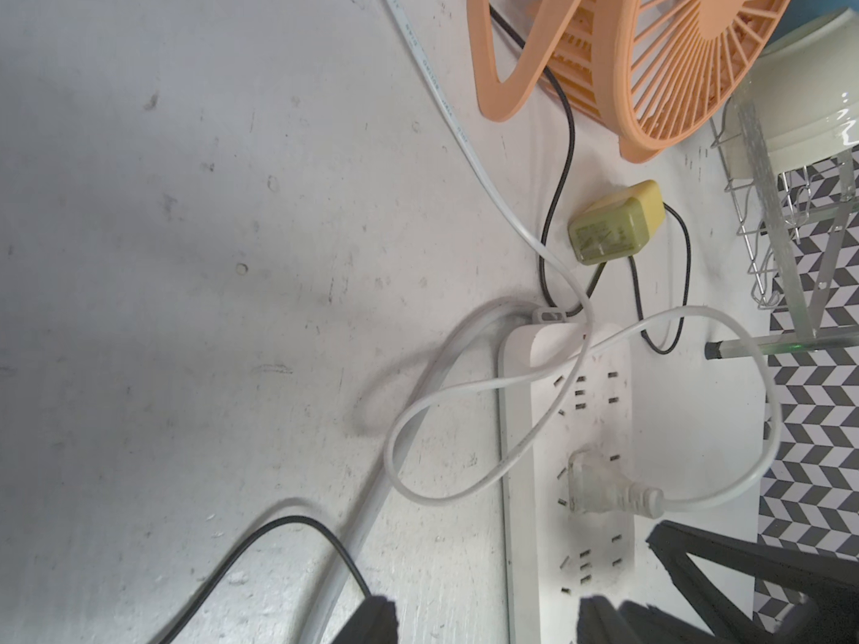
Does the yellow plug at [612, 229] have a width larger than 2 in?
no

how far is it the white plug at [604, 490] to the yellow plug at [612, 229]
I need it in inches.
5.5

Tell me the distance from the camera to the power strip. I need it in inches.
8.3

